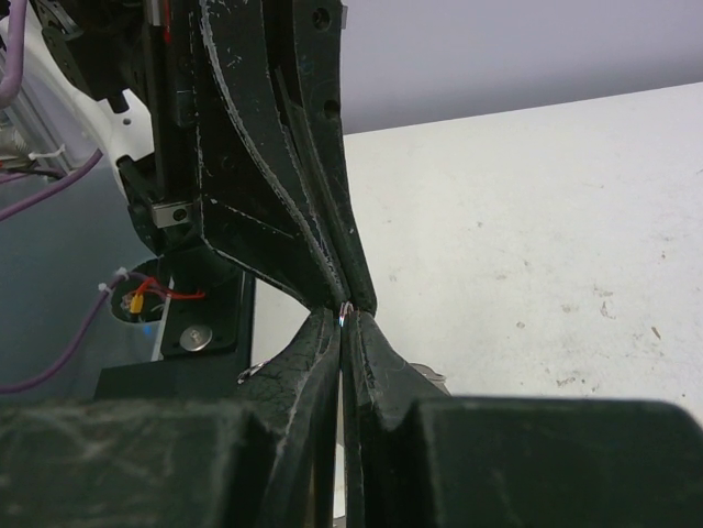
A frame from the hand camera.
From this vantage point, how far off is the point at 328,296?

16.6 cm.

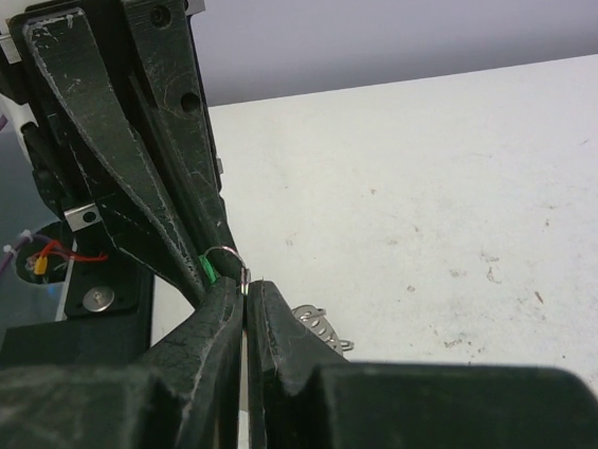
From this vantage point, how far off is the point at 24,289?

43.6 cm.

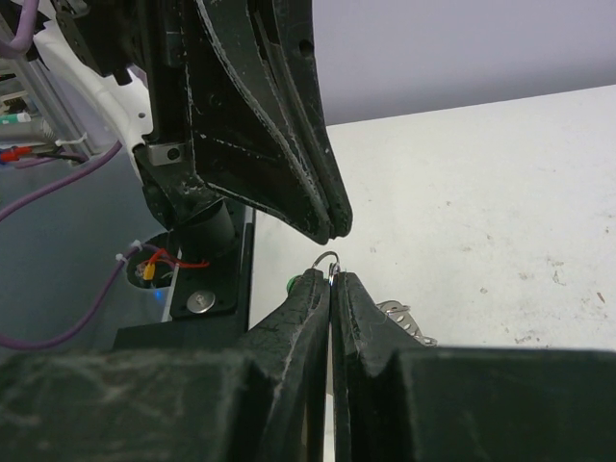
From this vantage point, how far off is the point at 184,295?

45.9 cm.

